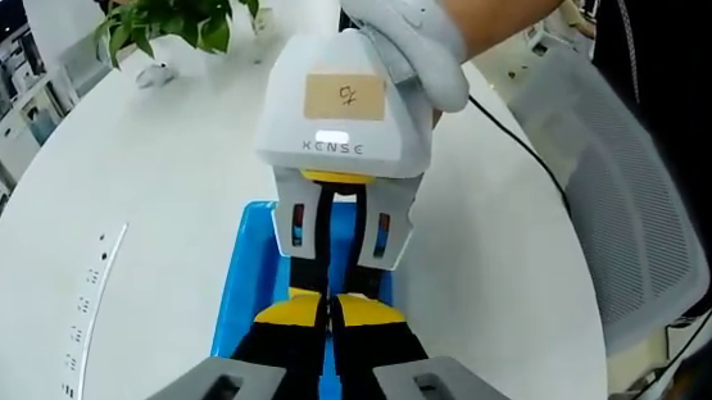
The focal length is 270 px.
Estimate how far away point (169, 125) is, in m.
0.424
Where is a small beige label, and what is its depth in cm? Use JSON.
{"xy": [335, 95], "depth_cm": 8.4}
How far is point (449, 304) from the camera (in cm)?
20.4
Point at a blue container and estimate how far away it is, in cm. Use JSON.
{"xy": [261, 271], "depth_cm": 23.2}
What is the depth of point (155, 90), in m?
0.536
